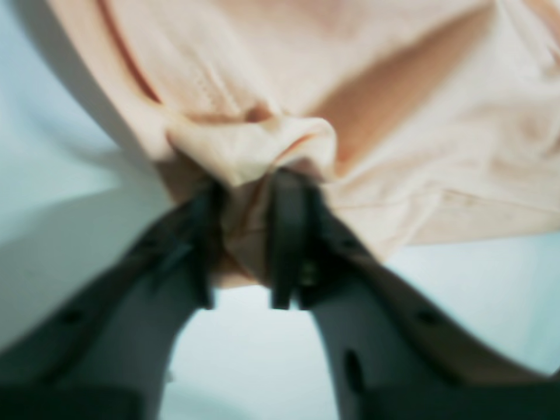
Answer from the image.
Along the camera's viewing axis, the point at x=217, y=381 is 5 inches out.
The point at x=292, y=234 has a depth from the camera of 3 inches.
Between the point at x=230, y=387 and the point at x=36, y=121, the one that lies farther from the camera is the point at x=230, y=387.
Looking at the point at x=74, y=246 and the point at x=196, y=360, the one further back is the point at x=196, y=360.
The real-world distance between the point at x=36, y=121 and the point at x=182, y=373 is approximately 4 inches.
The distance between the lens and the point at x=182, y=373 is 5 inches.
